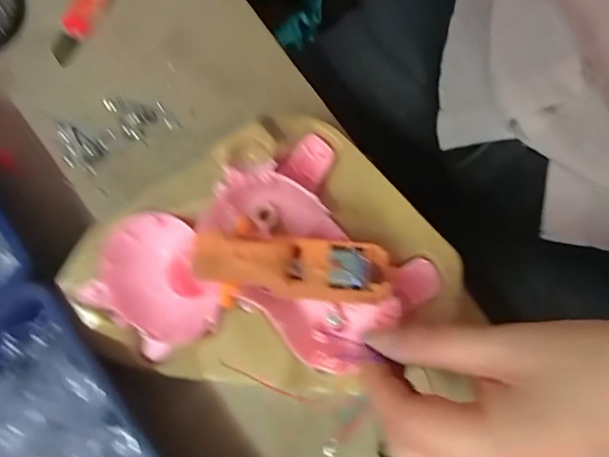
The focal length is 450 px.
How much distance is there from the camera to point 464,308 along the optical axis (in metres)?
0.24

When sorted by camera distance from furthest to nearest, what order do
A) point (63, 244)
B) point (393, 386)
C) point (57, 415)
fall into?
point (63, 244) > point (57, 415) > point (393, 386)

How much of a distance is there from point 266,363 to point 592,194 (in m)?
0.22

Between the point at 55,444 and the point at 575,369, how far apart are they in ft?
0.79

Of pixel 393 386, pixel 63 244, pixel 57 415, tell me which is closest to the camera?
pixel 393 386

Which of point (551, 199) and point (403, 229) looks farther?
point (551, 199)

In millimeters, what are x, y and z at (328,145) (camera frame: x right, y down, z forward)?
(14, -49, 264)

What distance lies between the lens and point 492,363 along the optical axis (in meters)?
0.17

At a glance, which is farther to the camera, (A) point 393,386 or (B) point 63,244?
(B) point 63,244

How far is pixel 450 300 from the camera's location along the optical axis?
244mm

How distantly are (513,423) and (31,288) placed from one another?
23.8cm

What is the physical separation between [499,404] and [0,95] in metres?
0.37

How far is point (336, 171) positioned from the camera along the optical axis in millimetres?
262

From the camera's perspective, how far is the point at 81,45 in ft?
1.06

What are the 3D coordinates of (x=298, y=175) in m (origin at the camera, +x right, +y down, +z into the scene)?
(-0.004, -0.031, 0.267)

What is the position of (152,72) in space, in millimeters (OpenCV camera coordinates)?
(-108, -111, 319)

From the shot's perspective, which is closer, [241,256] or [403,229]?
[241,256]

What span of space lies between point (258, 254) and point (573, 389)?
5.05 inches

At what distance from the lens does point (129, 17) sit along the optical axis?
324 millimetres

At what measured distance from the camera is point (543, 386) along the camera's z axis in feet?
0.53

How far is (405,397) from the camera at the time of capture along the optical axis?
175 millimetres

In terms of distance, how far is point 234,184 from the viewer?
24.4 cm

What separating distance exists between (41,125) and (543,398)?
33.5 cm
